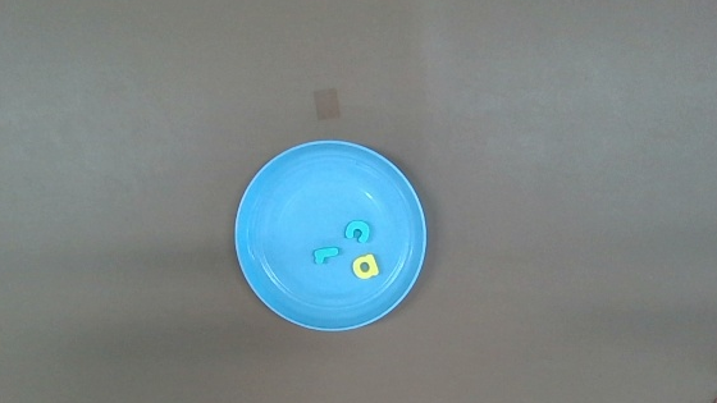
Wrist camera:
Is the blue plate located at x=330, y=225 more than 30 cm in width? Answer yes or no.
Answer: No.
